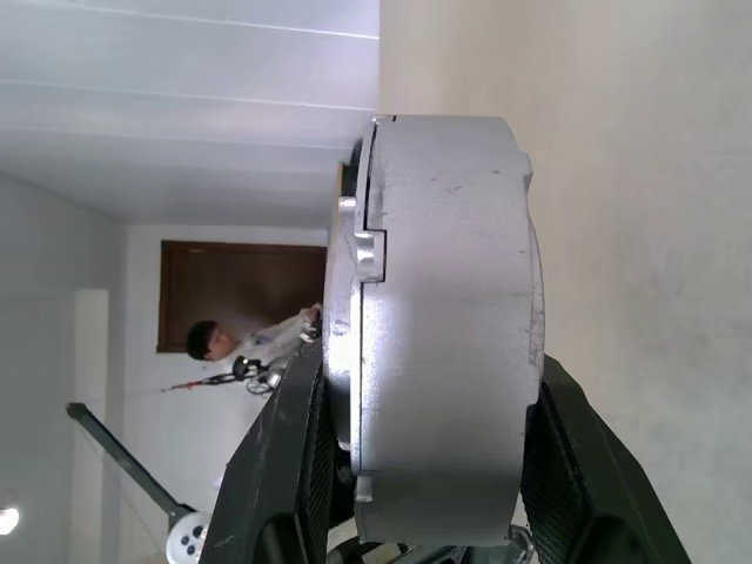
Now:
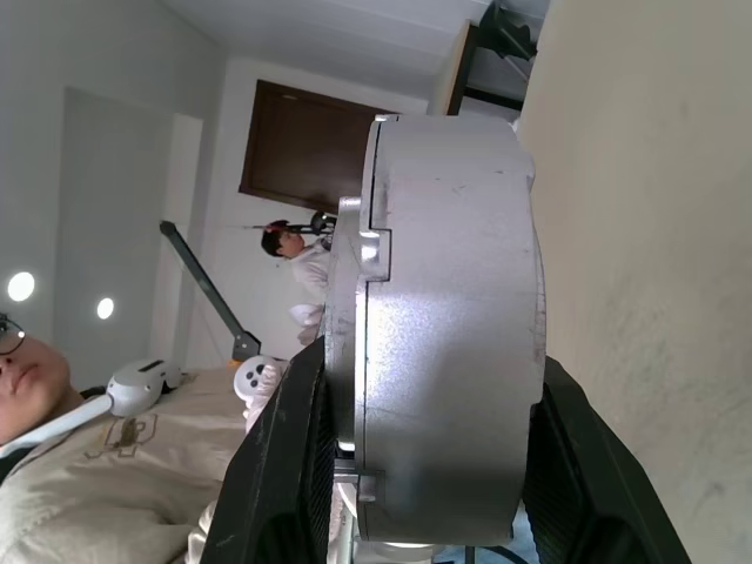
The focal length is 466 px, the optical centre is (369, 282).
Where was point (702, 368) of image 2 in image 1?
hidden
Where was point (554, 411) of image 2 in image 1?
on the gripper
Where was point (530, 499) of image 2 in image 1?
on the gripper
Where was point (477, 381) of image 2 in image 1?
moved
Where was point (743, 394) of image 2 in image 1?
hidden
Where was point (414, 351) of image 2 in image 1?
moved
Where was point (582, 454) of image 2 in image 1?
on the gripper
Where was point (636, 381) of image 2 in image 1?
hidden
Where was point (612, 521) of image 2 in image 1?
on the gripper
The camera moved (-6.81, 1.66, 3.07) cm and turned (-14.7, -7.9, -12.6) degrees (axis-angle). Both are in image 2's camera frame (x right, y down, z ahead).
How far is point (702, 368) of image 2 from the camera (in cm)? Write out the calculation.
Match in image 1: hidden, so can't triangulate
Depth ≈ 21.6 cm
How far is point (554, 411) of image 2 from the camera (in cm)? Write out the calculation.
Match in image 1: it moves with the camera, so can't triangulate
Depth ≈ 7.4 cm
